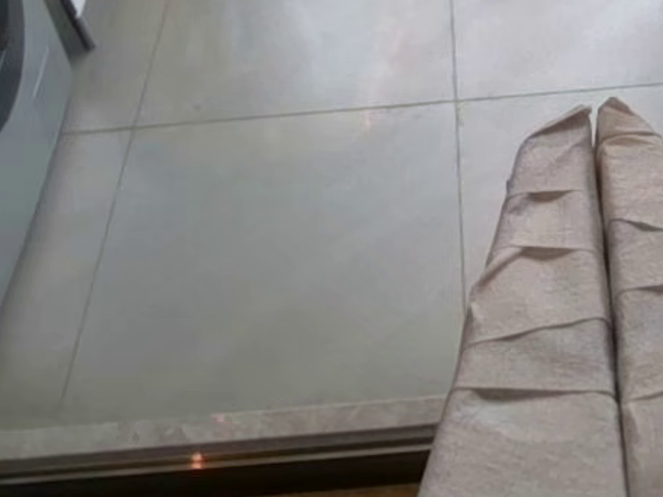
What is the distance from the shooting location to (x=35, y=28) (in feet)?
4.682

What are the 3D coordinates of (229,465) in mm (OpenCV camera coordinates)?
(-110, 259, 1174)

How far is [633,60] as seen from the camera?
142.1 cm

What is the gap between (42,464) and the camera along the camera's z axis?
1226 millimetres

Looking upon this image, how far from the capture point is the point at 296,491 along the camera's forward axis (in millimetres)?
1182

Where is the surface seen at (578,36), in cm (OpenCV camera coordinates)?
(39.7, -33.5, 147.2)

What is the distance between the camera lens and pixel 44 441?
124.3 centimetres

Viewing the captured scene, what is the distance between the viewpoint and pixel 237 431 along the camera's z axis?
47.56 inches

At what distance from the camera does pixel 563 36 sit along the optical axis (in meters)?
1.478

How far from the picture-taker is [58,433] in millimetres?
1236

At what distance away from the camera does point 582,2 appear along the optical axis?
4.982ft
